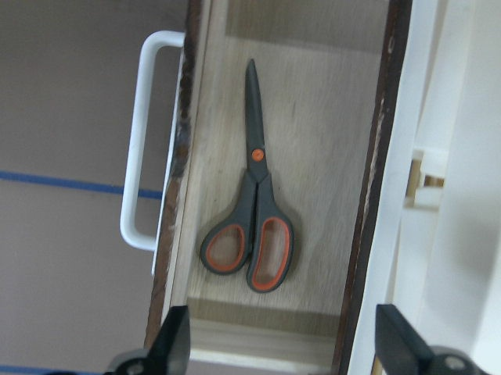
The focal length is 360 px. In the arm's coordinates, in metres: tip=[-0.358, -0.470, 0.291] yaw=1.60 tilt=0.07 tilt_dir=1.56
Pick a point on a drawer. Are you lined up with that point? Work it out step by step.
Drawer: at (315, 51)
Where the gripper would land: (257, 244)
Gap right in the image ≈ 0.049 m
Gap up in the image ≈ 0.153 m
Image right, in the arm's axes = (cos(yaw), sin(yaw)) = (cos(1.60), sin(1.60)) = (-0.029, 1.000)
Image up, in the arm's axes = (-sin(yaw), cos(yaw)) = (-1.000, -0.029)
Move = gap right × image right + gap up × image up = 0.049 × (-0.029, 1.000) + 0.153 × (-1.000, -0.029) = (-0.154, 0.045) m
Target = tip + move = (-0.358, -0.470) + (-0.154, 0.045) = (-0.512, -0.425) m
Length of the move = √((-0.154)² + 0.045²) = 0.160 m
Lined up (within 0.02 m)? 0.160 ≥ 0.02, so no
